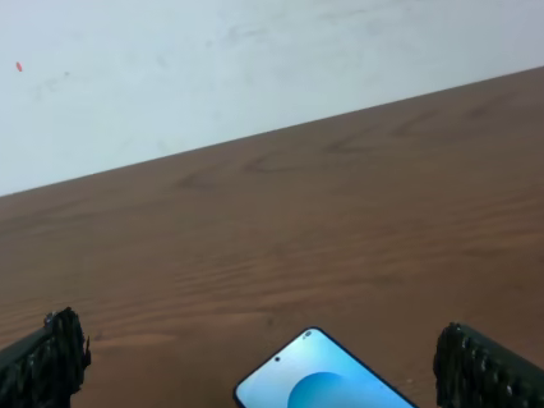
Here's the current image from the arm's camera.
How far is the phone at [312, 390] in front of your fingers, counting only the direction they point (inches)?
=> 4.1 inches
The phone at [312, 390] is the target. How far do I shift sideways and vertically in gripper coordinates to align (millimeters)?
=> 32 millimeters to the right and 143 millimeters down
